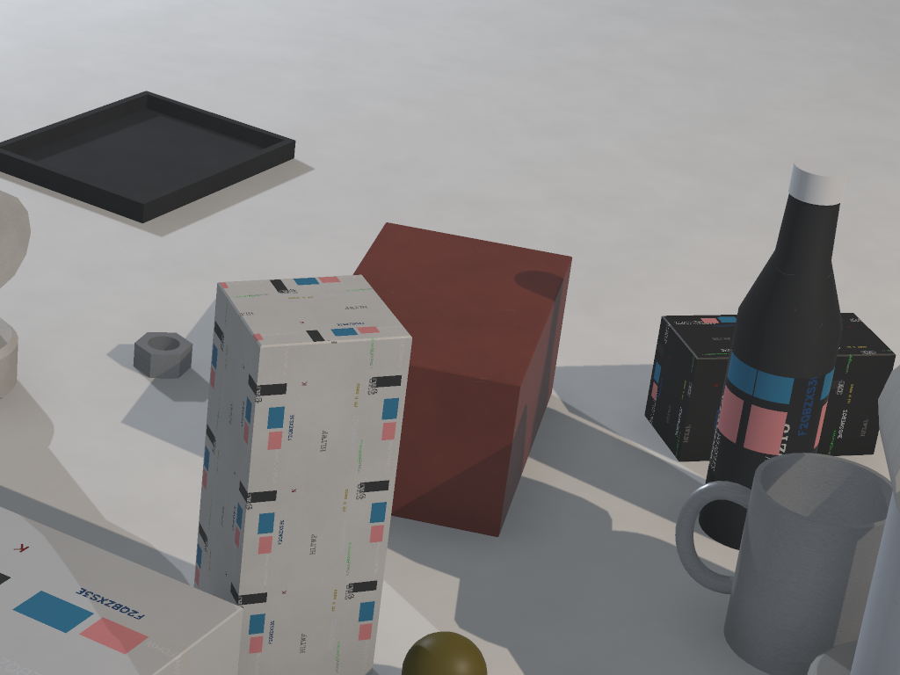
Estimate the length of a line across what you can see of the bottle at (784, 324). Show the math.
Physical span ≈ 5.8 cm
Endpoints: (738, 315), (840, 335)
Apparent span = √((840 − 738)² + (335 − 315)²) = 104 px
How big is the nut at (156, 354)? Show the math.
Physical span ≈ 3.6 cm
Endpoints: (134, 354), (191, 356)
Apparent span = √((191 − 134)² + (356 − 354)²) = 57 px
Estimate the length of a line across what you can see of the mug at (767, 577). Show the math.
Physical span ≈ 11.6 cm
Endpoints: (748, 663), (796, 453)
Apparent span = √((796 − 748)² + (663 − 453)²) = 215 px
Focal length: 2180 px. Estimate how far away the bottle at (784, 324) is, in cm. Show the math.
Distance from the camera = focal length × physical span ÷ apparent span = 2180 × 5.8 ÷ 104 = 121.6 cm
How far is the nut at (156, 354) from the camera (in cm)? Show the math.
Distance from the camera = focal length × physical span ÷ apparent span = 2180 × 3.6 ÷ 57 = 137.7 cm
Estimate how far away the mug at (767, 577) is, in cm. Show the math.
Distance from the camera = focal length × physical span ÷ apparent span = 2180 × 11.6 ÷ 215 = 117.6 cm
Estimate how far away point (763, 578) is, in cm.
114.7
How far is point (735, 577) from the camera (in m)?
1.178
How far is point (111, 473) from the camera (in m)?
1.273
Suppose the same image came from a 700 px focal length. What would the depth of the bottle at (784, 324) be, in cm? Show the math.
Distance from the camera = focal length × physical span ÷ apparent span = 700 × 5.8 ÷ 104 = 39.0 cm
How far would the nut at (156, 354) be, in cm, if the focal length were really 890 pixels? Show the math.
Distance from the camera = focal length × physical span ÷ apparent span = 890 × 3.6 ÷ 57 = 56.2 cm
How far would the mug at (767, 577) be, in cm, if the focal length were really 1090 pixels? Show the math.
Distance from the camera = focal length × physical span ÷ apparent span = 1090 × 11.6 ÷ 215 = 58.8 cm
